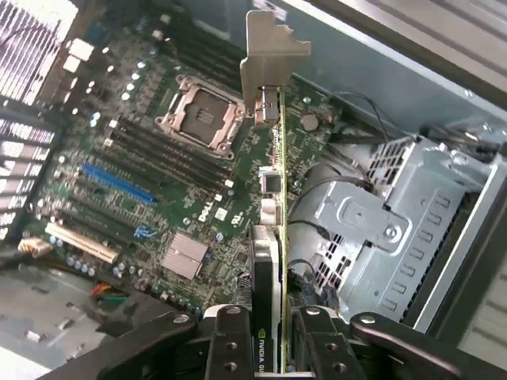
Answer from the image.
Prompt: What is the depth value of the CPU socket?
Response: 368 millimetres

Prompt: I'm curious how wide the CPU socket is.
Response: 84 millimetres

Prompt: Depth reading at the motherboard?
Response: 372 millimetres

